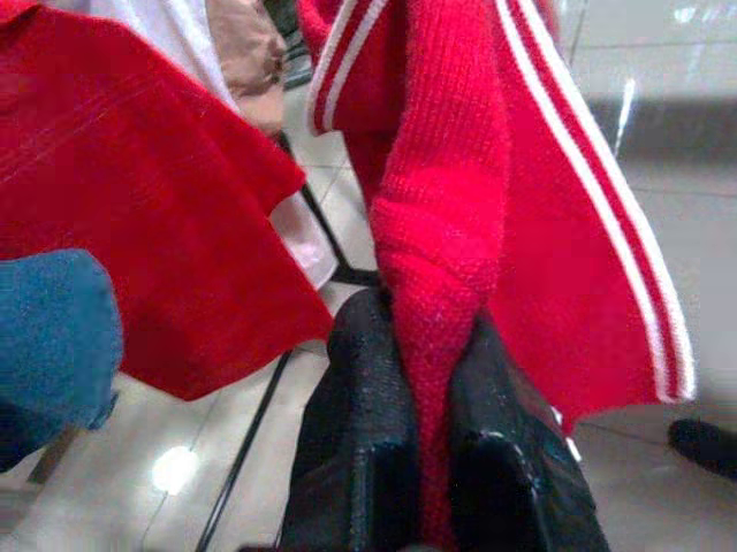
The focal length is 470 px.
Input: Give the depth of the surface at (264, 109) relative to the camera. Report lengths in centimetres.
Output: I'd estimate 55.2 centimetres.
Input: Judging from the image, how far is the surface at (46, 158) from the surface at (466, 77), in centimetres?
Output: About 48.6 centimetres apart.
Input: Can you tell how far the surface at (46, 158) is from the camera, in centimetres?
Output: The surface at (46, 158) sits about 43.4 centimetres away.
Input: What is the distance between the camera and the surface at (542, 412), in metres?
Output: 0.061 metres, roughly.
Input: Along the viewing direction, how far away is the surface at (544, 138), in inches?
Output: Close to 3.8 inches.
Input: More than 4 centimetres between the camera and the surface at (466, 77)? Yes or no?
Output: Yes
